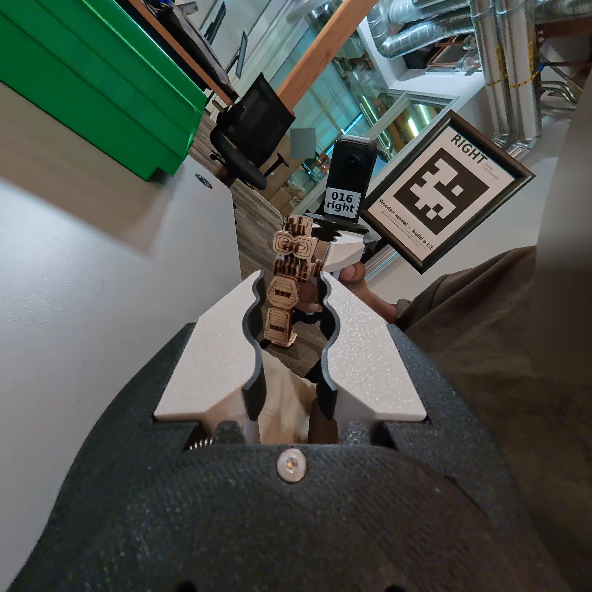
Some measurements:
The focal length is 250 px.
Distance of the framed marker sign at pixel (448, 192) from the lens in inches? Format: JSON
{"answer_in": 23.9}
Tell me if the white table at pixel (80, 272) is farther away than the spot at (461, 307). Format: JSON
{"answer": false}
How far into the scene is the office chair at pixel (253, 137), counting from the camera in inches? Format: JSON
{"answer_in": 86.5}
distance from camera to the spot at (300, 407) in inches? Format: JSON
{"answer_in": 13.1}
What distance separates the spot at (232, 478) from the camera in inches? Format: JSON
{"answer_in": 1.9}
